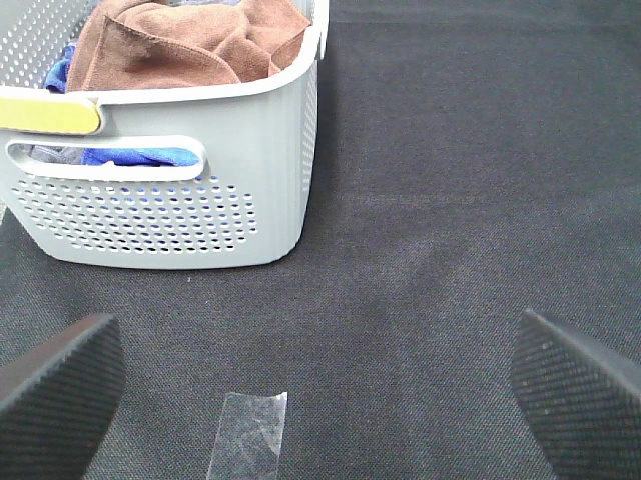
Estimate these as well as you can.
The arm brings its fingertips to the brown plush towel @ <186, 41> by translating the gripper 12.0cm to the left, 6.2cm up and 40.6cm forward.
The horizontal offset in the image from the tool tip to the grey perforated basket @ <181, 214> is 9.6cm to the left.
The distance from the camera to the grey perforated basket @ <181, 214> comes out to 36.0cm.
